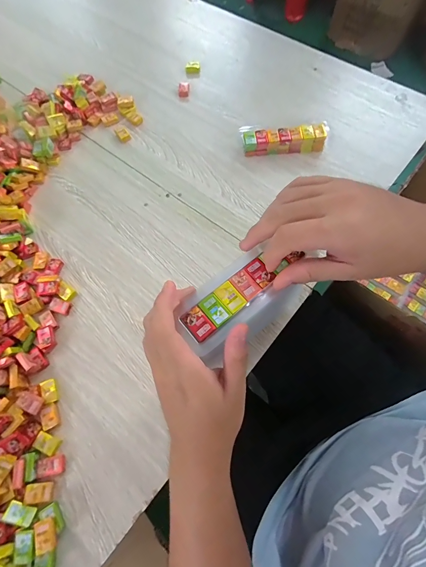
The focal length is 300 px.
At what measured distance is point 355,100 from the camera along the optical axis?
53.5 centimetres

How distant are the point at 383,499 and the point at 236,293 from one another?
25.3 centimetres

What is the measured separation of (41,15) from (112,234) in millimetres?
669

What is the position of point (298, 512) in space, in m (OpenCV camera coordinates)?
(0.112, 0.298, 0.397)

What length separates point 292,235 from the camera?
0.217 metres

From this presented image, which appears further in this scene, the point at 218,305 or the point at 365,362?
the point at 365,362

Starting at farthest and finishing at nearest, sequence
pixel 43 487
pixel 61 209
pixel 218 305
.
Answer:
pixel 61 209
pixel 43 487
pixel 218 305

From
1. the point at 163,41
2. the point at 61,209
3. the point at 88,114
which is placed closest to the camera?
the point at 61,209

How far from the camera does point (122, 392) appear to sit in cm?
35.4

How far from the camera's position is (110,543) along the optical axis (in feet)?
0.985

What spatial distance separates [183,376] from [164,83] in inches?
22.15

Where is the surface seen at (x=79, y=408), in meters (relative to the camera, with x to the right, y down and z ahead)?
(-0.154, 0.144, 0.351)

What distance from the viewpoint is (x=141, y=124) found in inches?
20.67

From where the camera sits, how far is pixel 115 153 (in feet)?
1.633

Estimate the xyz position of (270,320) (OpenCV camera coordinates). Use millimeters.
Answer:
(70, 45, 369)

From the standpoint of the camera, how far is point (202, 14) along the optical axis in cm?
65.5

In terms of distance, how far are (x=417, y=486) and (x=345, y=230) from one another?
267mm

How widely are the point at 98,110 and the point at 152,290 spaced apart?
1.165 ft

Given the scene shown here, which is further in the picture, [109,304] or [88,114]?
[88,114]

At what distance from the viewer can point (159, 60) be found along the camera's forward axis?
0.605 m

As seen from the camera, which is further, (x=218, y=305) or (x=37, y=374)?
(x=37, y=374)

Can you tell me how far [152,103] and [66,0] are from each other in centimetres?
47.1

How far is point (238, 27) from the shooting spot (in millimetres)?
625
